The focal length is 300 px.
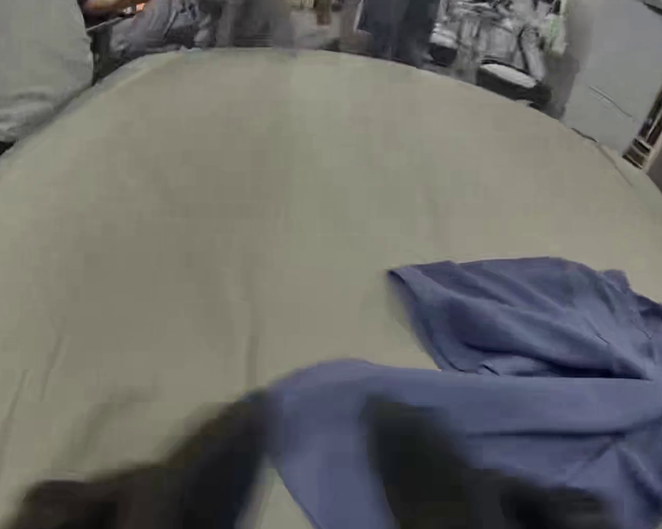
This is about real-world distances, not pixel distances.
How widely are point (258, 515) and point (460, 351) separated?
0.18 metres

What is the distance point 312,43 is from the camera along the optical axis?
0.75m

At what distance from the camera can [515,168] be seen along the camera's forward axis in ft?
1.38

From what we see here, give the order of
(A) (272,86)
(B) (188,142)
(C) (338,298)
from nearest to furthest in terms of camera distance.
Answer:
(C) (338,298)
(B) (188,142)
(A) (272,86)

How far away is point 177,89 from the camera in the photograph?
1.602ft

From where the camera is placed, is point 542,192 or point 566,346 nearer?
point 566,346

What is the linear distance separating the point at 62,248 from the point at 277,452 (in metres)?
0.29

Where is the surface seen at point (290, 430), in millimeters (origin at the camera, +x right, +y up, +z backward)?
(-20, -86, -136)

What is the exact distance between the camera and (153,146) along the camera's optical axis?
34.5 centimetres

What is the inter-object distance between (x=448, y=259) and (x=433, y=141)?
24.4 cm

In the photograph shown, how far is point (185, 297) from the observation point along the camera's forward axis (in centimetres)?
21.3

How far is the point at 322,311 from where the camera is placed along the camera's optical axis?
22.1 cm

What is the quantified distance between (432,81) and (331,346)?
759 mm

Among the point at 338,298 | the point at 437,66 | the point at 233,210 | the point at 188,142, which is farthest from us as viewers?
the point at 437,66

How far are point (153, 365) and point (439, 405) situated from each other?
187 millimetres

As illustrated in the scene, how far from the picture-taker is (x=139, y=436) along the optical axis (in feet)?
0.47

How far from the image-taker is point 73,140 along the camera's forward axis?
1.188ft

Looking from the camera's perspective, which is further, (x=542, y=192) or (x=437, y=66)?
(x=437, y=66)

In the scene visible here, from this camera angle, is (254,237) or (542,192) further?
(542,192)

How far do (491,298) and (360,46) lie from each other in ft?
3.35

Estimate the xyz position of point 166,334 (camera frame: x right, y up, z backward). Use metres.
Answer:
(-0.121, -0.052, -0.192)

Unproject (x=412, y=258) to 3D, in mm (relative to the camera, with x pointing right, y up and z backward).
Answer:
(75, 6, -266)

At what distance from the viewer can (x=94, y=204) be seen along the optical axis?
0.877ft
